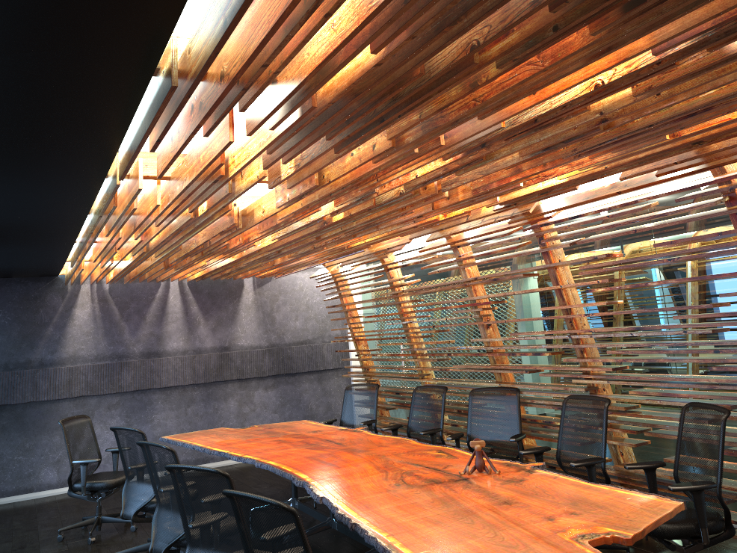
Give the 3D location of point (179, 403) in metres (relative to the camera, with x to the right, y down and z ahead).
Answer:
(-2.96, 1.95, 10.68)

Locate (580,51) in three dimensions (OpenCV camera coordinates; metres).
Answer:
(0.83, -0.87, 2.46)

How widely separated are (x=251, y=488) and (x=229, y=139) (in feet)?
22.4

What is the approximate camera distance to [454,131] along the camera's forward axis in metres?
3.67

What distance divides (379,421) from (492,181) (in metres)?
6.38

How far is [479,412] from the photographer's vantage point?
7051 mm

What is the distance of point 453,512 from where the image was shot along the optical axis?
415cm

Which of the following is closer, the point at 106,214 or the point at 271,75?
the point at 271,75

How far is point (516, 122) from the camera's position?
340 cm

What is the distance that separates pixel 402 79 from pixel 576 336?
3960mm

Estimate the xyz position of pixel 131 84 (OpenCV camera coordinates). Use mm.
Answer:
(-1038, -836, 2783)

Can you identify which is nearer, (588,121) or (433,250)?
(588,121)

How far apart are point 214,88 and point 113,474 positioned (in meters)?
6.19

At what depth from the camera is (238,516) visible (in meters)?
3.40

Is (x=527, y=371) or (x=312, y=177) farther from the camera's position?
(x=527, y=371)

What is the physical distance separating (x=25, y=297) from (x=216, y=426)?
3497 millimetres

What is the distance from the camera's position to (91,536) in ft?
24.5

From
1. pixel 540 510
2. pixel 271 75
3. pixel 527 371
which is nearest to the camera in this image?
pixel 271 75

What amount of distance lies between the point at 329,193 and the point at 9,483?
7.48 meters

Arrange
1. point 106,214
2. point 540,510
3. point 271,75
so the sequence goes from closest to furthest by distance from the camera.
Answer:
point 271,75, point 540,510, point 106,214

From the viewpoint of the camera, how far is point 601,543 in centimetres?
348

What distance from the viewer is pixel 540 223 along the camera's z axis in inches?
237

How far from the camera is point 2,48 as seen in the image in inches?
92.8
